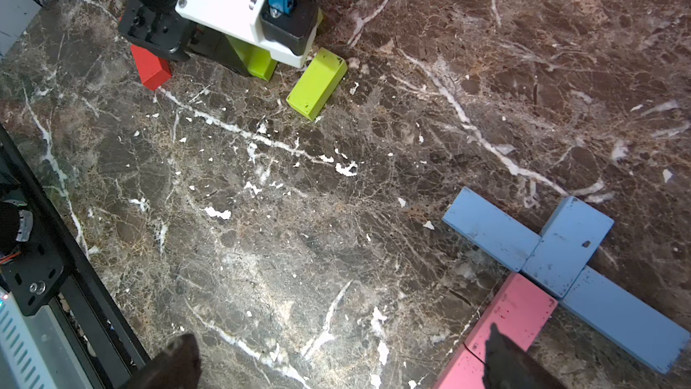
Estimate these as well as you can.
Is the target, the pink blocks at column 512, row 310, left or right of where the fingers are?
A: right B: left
A
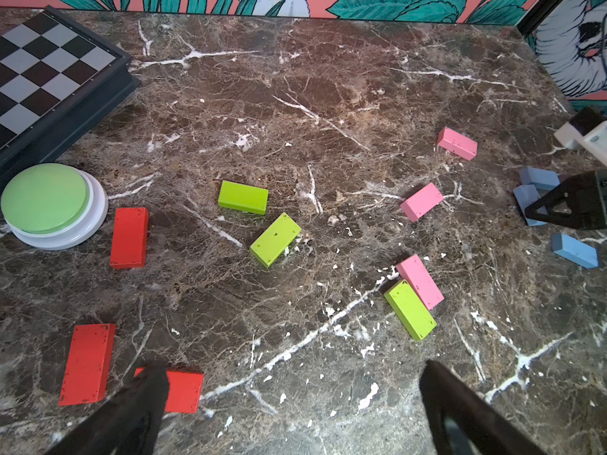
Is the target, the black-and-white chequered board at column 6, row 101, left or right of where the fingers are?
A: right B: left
B
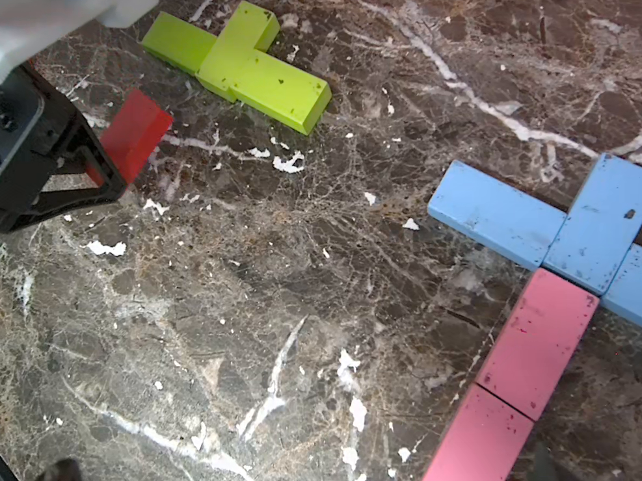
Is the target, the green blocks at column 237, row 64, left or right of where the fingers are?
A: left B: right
A
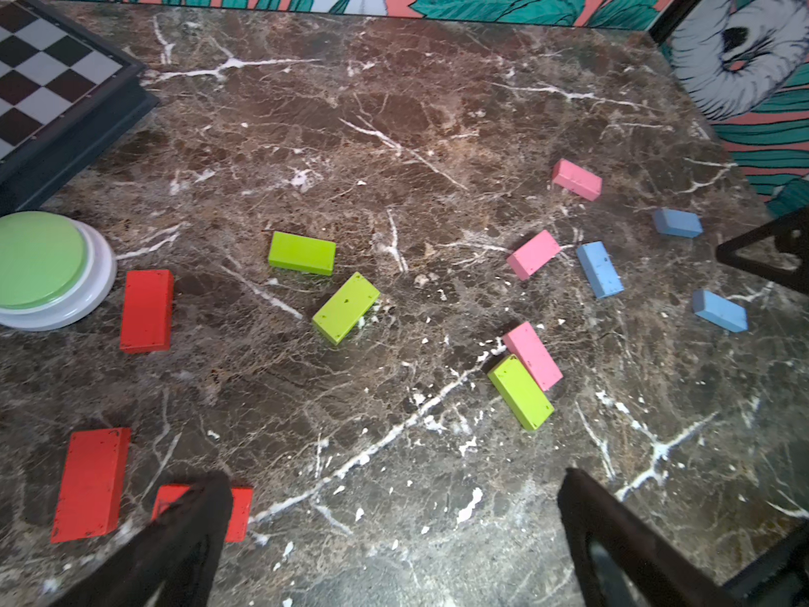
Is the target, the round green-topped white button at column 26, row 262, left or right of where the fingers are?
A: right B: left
B
